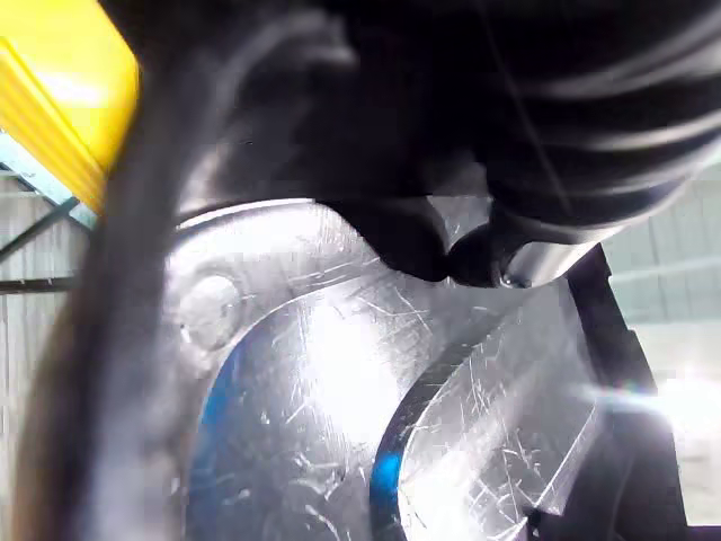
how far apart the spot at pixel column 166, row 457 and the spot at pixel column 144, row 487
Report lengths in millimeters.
Around 12 millimeters.

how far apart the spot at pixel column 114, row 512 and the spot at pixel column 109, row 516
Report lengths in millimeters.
Around 2 millimeters.

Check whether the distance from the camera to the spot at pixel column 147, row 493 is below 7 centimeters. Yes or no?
no

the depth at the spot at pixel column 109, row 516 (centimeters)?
12.8 centimeters.

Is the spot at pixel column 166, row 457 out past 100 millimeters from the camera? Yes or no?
yes

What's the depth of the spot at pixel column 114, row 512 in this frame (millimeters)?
It's roughly 128 millimeters from the lens.

